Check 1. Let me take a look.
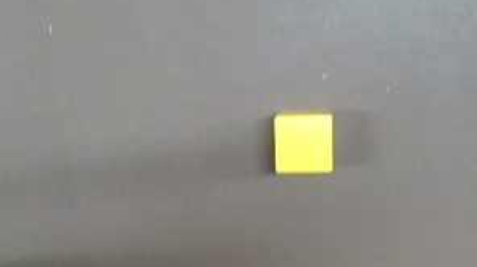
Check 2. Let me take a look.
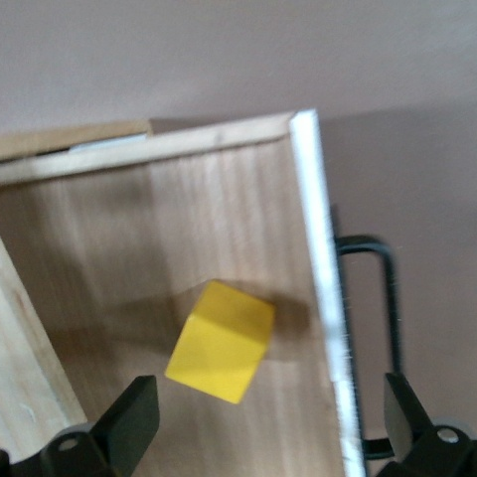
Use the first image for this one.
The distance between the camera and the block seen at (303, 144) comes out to 53.7 cm.
